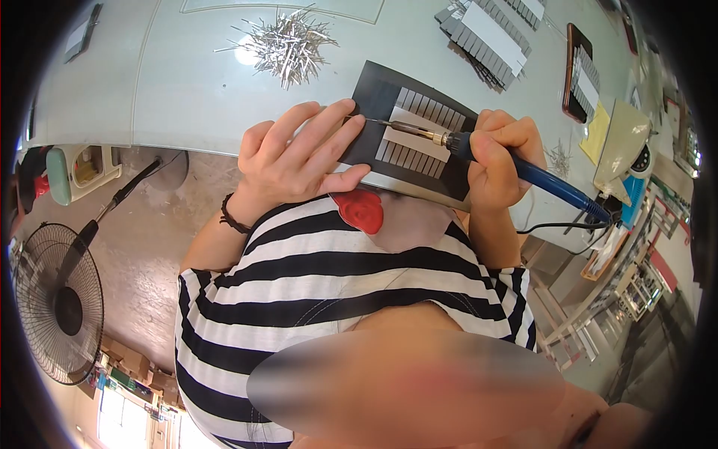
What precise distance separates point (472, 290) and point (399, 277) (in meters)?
0.081

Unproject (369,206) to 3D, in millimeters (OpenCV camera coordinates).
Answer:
(9, -22, 230)

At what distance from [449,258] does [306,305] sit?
0.146m

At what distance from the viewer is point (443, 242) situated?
0.222 meters

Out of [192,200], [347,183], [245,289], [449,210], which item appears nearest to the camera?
[245,289]

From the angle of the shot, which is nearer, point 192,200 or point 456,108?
point 456,108

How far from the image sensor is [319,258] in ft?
0.642

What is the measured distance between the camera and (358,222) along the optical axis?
220 millimetres

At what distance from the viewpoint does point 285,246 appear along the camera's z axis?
0.199 m

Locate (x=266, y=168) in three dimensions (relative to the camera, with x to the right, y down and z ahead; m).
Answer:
(-0.076, -0.049, 0.171)

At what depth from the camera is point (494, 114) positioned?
0.138 m

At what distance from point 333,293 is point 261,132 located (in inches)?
5.57

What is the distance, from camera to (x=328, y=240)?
20.2cm

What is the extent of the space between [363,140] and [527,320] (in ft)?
0.976

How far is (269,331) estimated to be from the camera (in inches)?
6.26

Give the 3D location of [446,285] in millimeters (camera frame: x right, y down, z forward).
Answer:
(82, 54, 203)

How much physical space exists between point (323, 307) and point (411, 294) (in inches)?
3.02

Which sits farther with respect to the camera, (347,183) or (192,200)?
(192,200)

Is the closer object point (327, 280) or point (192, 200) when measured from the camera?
point (327, 280)

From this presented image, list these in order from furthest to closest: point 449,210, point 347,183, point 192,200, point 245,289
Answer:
point 192,200
point 449,210
point 347,183
point 245,289

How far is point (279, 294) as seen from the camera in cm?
17.6

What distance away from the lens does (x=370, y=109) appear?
19.3 cm

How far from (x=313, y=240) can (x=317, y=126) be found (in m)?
0.097
